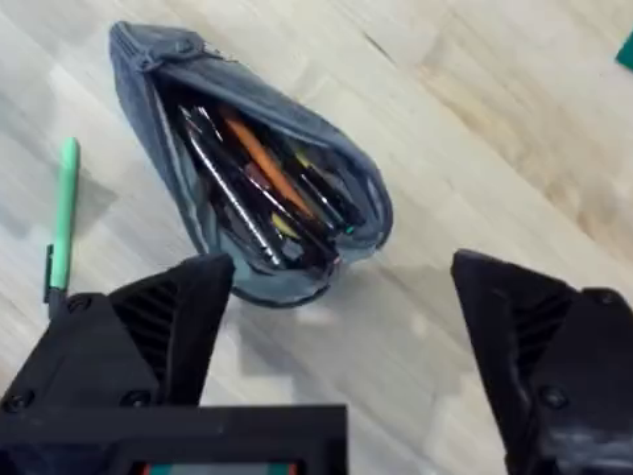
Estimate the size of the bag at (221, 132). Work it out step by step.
Real size ~ 21.2 cm
Endpoints: (125, 23), (339, 268)
Size in the image = sqrt((339 - 125)**2 + (268 - 23)**2) = 325 px
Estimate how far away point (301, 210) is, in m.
0.341
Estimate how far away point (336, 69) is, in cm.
38.6
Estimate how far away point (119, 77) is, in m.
0.317
